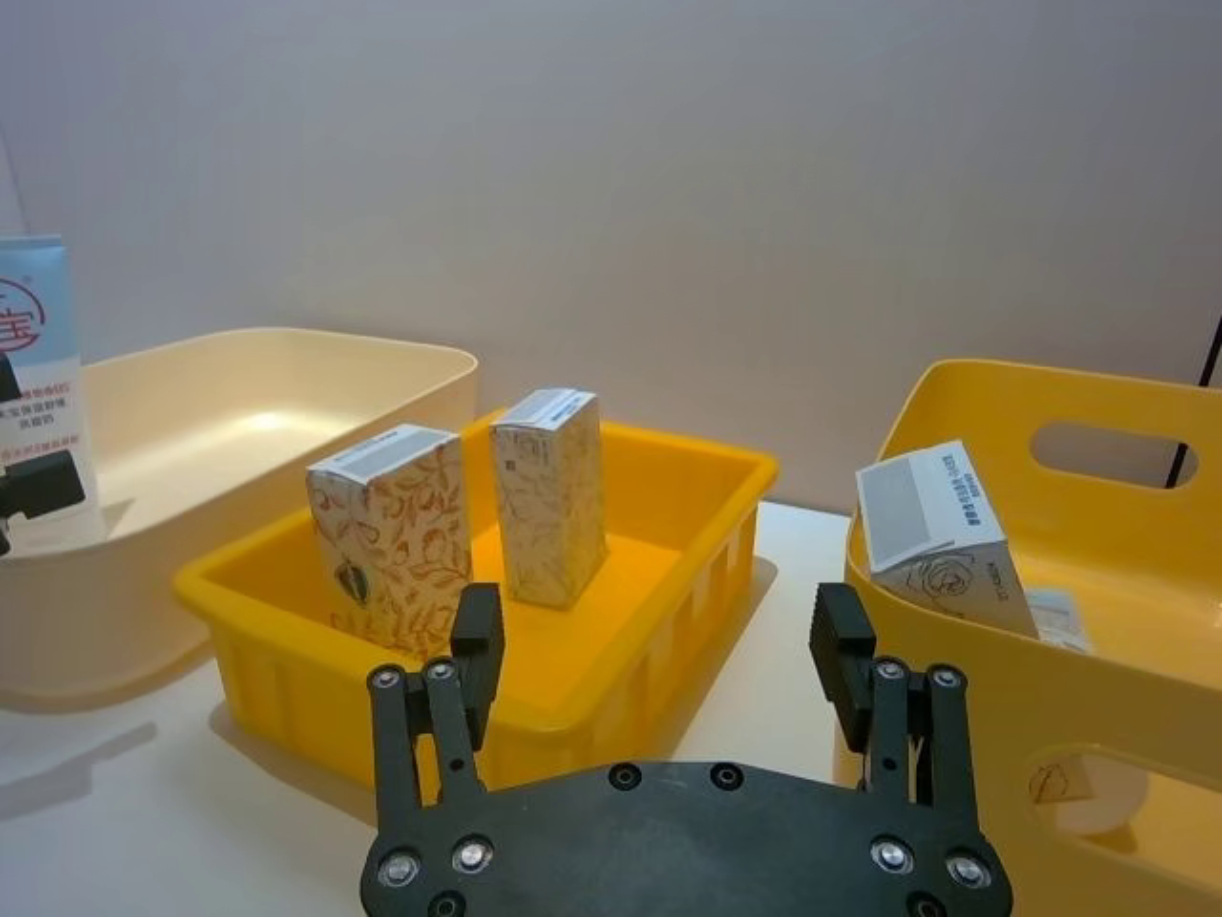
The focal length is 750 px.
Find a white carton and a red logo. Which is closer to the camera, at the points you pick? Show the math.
White carton: at (545, 444), depth: about 35.3 cm
Red logo: at (23, 316), depth: about 39.5 cm
Compare the depths: 35.3 < 39.5
Closer to the camera: white carton
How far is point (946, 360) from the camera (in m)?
0.43
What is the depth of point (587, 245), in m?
0.51
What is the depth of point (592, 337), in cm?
53.8
